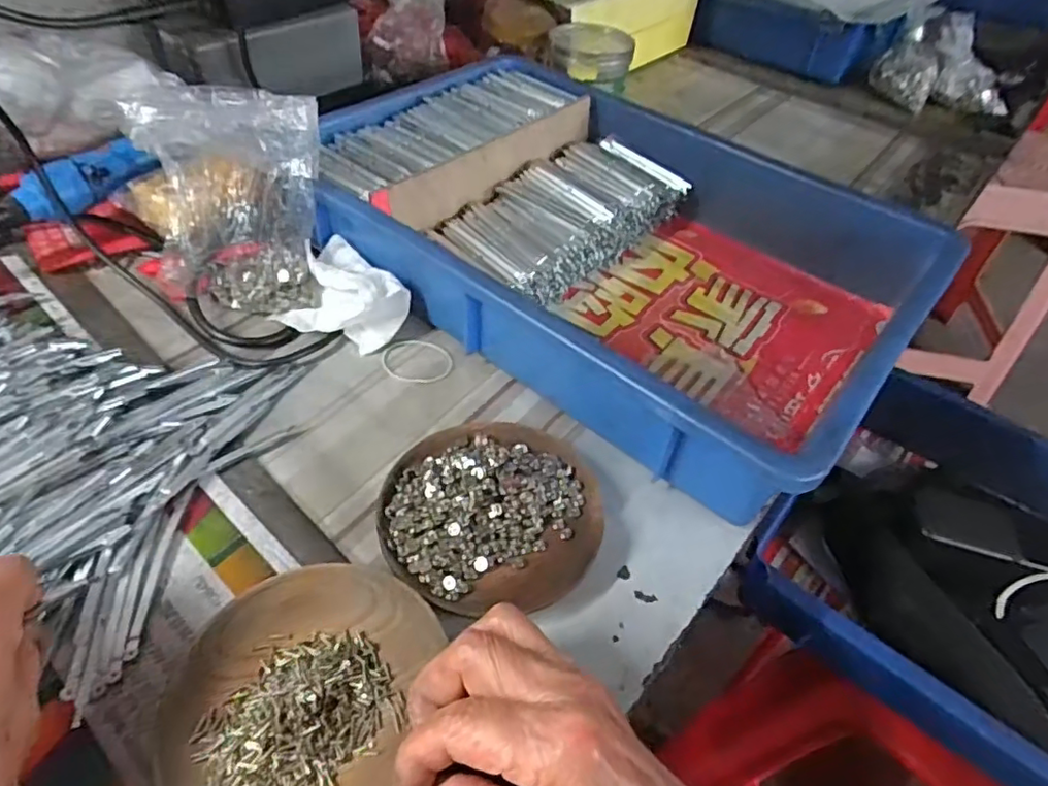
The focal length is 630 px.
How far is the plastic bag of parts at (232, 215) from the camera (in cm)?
41.7
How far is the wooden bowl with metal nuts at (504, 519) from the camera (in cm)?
33.5
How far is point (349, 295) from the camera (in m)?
0.405
